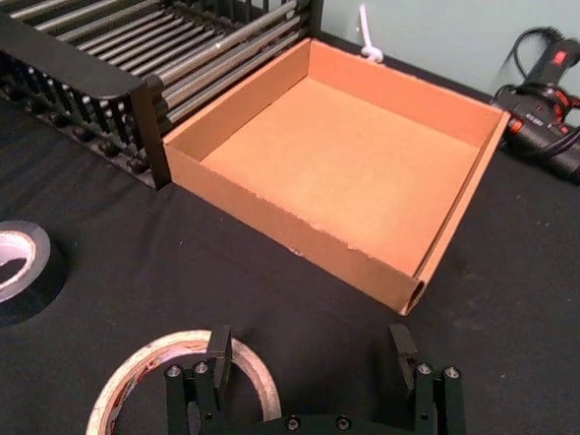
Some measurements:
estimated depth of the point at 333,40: 465 mm
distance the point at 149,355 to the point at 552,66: 384 mm
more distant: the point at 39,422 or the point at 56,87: the point at 56,87
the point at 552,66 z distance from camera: 328 mm
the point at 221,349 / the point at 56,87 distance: 257 mm
